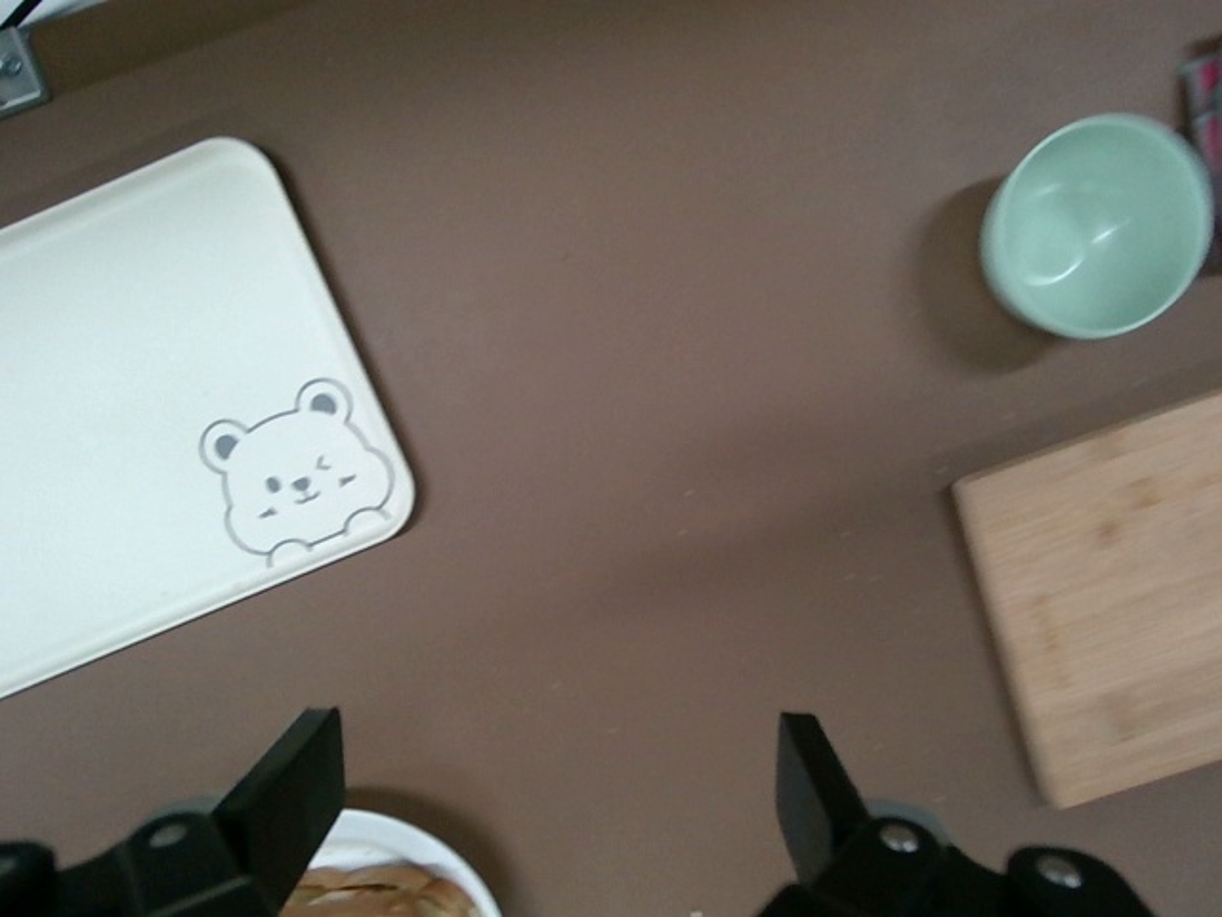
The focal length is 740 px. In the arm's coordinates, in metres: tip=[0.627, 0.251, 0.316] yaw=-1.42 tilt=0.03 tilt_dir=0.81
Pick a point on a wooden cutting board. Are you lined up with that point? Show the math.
Wooden cutting board: at (1093, 533)
Going straight down, the gripper lands at: (605, 508)
Error right in the image ≈ 0.315 m
Error up in the image ≈ -0.021 m
Image right, in the arm's axes = (cos(yaw), sin(yaw)) = (cos(-1.42), sin(-1.42)) = (0.150, -0.989)
Image up, in the arm's axes = (-sin(yaw), cos(yaw)) = (0.989, 0.150)
Move = error right · image right + error up · image up = 0.315 · (0.150, -0.989) + (-0.021) · (0.989, 0.150) = (0.026, -0.315) m
Target = tip + move = (0.627, 0.251) + (0.026, -0.315) = (0.653, -0.064) m
Distance to move = √(0.026² + (-0.315)²) = 0.316 m
Lined up (within 0.02 m)? 0.316 ≥ 0.02, so no
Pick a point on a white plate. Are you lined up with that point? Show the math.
White plate: at (367, 839)
Going straight down, the gripper lands at: (605, 508)
Error right in the image ≈ -0.160 m
Error up in the image ≈ -0.215 m
Image right, in the arm's axes = (cos(yaw), sin(yaw)) = (cos(-1.42), sin(-1.42)) = (0.150, -0.989)
Image up, in the arm's axes = (-sin(yaw), cos(yaw)) = (0.989, 0.150)
Move = error right · image right + error up · image up = -0.160 · (0.150, -0.989) + (-0.215) · (0.989, 0.150) = (-0.237, 0.126) m
Target = tip + move = (0.627, 0.251) + (-0.237, 0.126) = (0.390, 0.377) m
Distance to move = √((-0.237)² + 0.126²) = 0.268 m
Lined up (within 0.02 m)? 0.268 ≥ 0.02, so no
